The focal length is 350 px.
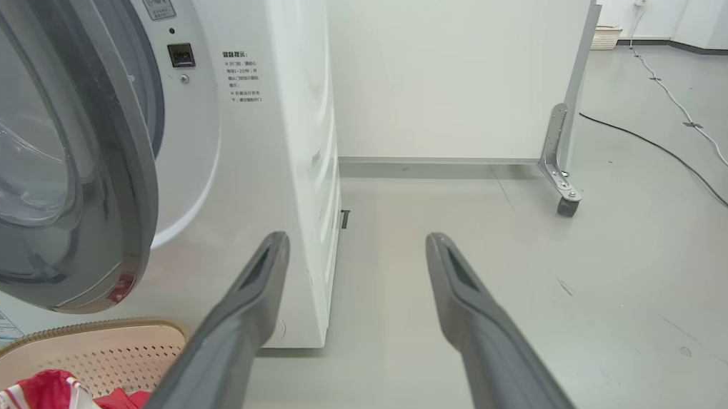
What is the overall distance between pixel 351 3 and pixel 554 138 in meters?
0.597

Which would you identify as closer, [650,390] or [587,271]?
[650,390]

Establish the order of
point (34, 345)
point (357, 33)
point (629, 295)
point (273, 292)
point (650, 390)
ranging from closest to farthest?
point (273, 292) → point (34, 345) → point (650, 390) → point (629, 295) → point (357, 33)

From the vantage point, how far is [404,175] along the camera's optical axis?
3.472 ft

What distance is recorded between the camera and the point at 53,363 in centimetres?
43.5

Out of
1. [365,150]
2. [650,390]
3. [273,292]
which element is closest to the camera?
[273,292]

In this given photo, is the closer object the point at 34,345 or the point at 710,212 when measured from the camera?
the point at 34,345

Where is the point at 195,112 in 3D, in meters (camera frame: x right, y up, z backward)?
(-0.164, 0.090, -0.335)

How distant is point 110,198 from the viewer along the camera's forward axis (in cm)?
23.6

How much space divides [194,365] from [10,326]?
72.2cm

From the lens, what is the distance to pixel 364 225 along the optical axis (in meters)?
0.853

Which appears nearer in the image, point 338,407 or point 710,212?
point 338,407

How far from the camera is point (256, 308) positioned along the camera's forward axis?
7.6 cm

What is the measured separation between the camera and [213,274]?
0.437m

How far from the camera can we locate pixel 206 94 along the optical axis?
0.324 meters

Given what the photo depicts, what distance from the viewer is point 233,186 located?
0.364 m

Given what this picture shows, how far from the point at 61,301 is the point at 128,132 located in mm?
257

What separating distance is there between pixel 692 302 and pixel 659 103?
4.080 ft

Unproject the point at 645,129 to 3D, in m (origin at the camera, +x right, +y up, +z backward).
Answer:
(1.010, 0.270, -1.309)

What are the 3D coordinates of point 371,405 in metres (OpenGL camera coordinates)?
(0.011, -0.283, -0.492)

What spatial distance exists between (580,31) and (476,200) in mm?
431

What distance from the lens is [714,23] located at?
2.233 metres

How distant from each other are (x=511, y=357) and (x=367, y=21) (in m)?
0.836
